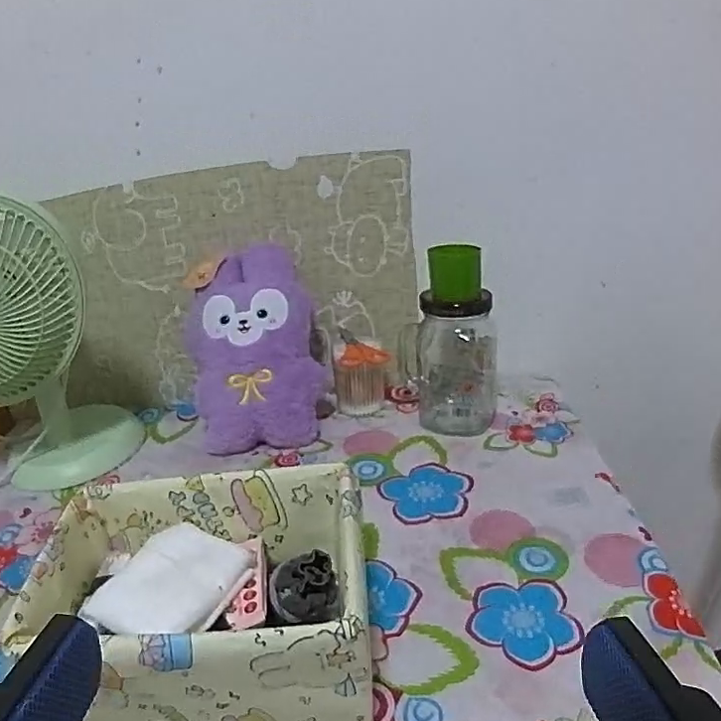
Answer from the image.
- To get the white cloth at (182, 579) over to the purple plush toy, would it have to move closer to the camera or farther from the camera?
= farther
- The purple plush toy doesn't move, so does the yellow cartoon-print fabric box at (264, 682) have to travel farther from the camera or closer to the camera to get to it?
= farther
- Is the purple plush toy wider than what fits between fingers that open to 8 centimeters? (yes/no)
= yes
